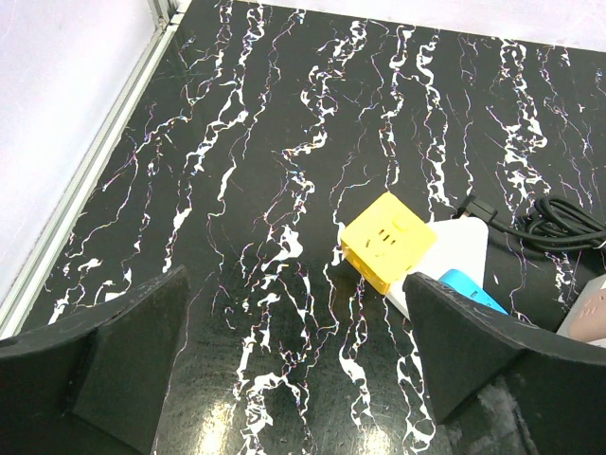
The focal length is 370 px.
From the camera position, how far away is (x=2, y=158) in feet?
1.218

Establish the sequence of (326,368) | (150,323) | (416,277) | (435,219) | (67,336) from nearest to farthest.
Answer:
(67,336)
(150,323)
(416,277)
(326,368)
(435,219)

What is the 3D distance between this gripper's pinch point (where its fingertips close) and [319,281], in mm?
234

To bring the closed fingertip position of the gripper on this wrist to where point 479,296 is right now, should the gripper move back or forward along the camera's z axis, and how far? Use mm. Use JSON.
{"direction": "forward", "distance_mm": 133}

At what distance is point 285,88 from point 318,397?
0.388 metres

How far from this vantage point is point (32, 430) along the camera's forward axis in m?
0.065

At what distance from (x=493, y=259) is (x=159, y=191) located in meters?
0.380

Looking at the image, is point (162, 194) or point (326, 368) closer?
point (326, 368)

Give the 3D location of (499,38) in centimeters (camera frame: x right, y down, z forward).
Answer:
(30.5, -30.1, 57.0)

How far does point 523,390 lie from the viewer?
0.072 meters

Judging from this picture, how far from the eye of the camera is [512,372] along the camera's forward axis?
7.6cm

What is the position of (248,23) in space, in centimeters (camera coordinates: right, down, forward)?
(-8.6, -32.1, 56.7)

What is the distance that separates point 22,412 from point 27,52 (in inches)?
17.93

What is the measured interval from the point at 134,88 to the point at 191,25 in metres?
0.142

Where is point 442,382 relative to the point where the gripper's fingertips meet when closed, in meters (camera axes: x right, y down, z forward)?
(0.044, 0.027, -0.037)

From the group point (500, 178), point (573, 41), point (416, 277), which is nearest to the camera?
point (416, 277)

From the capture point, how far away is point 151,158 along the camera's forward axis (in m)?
0.444

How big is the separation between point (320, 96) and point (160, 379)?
0.451m

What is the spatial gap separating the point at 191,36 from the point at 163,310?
1.795 feet

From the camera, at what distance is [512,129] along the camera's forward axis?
0.484 m

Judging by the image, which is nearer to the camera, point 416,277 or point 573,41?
point 416,277

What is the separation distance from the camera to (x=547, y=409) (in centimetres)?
6.5

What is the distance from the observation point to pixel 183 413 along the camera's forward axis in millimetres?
321

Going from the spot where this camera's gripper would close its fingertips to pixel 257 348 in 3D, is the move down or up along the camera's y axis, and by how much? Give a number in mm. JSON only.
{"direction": "down", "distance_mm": 91}

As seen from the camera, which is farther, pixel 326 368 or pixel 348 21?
pixel 348 21

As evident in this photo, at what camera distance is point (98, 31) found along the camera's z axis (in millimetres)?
479

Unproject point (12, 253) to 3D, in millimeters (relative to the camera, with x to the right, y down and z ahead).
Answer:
(-319, 25, 400)
